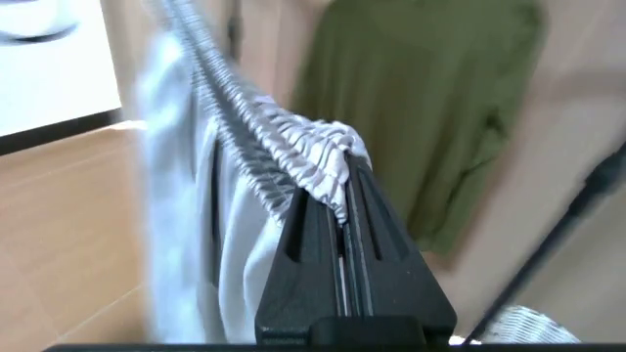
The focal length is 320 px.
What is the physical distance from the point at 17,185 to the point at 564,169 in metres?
1.762

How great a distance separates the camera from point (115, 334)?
2.865 ft

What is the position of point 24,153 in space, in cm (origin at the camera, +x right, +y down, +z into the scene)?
(-126.5, -10.6, 138.5)

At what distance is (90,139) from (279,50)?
3.941 ft

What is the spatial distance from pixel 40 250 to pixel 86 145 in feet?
1.979

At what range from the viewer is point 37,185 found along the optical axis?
1.241 meters

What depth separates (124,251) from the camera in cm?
104.7

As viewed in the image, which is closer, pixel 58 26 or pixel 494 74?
pixel 494 74

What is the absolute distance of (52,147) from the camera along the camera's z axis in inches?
56.31

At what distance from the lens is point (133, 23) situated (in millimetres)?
1021

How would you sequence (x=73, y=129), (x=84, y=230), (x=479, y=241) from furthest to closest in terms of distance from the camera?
(x=73, y=129)
(x=84, y=230)
(x=479, y=241)

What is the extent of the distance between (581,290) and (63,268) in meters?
1.417

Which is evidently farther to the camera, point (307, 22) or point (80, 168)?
point (80, 168)

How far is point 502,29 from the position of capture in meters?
0.558

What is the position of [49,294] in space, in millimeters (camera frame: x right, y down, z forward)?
(-773, 347, 926)

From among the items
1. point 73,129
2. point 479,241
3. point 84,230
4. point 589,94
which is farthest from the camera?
point 73,129

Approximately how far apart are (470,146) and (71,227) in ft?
4.186

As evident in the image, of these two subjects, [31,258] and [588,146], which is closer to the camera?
[588,146]

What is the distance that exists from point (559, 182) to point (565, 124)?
0.121 m

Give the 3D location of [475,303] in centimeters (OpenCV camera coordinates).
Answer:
(45.0, 34.8, 86.8)

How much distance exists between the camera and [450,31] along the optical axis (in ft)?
1.820

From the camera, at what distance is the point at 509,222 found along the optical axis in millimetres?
719

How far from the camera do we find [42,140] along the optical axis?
1.455 meters
